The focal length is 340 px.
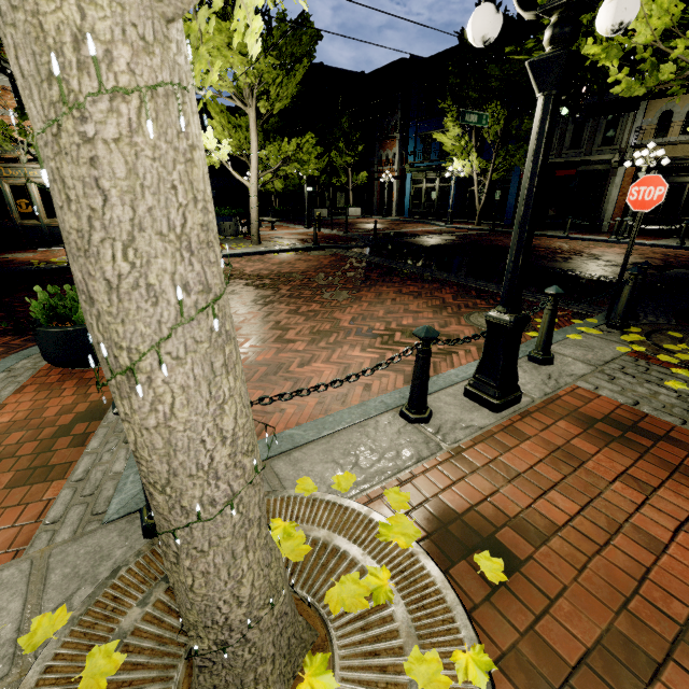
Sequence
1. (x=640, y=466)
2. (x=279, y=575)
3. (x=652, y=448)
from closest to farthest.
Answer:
1. (x=279, y=575)
2. (x=640, y=466)
3. (x=652, y=448)

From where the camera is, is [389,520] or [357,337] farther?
[357,337]

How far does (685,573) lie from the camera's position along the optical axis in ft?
5.90

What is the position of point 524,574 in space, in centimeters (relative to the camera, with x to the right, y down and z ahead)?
(94, 120, 180)

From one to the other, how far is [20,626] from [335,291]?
21.7 feet

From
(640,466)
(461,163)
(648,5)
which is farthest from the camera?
(461,163)

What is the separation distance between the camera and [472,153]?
1975 cm

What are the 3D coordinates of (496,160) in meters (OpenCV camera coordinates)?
(9.21, -11.10, 20.83)

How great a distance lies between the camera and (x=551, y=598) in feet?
5.55

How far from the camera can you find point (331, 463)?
250 centimetres

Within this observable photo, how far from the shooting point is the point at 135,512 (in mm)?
2115

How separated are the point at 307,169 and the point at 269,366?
10.9 m

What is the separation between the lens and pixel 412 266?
10.1 meters

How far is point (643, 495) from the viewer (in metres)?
2.26

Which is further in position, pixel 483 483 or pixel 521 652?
pixel 483 483

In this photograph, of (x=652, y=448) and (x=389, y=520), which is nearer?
(x=389, y=520)

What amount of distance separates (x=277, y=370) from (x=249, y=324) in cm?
178

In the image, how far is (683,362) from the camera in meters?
3.97

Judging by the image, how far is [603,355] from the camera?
4.16 meters

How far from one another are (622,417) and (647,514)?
3.86 feet

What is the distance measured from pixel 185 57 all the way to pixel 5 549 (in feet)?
8.69

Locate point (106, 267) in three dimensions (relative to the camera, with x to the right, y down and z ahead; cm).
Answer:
(-46, -15, 66)

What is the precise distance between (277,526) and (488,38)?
12.2 ft
